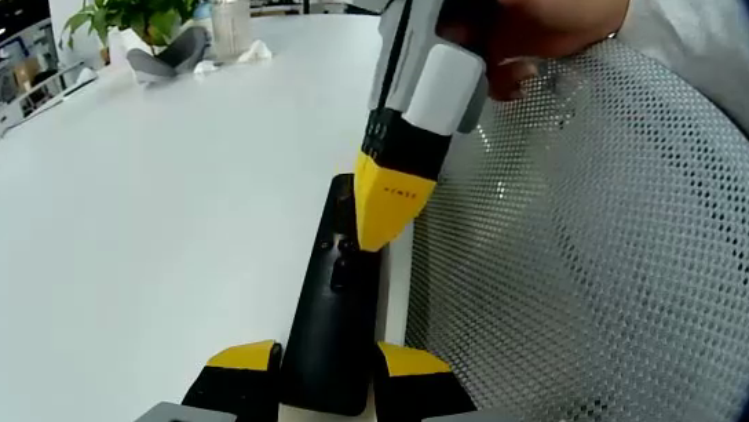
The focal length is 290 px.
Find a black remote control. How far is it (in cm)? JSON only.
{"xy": [326, 356], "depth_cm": 11.1}
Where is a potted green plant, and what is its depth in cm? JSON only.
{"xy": [149, 0], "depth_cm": 39.1}
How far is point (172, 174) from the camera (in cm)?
23.5
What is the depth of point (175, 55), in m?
0.500
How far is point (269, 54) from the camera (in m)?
0.521
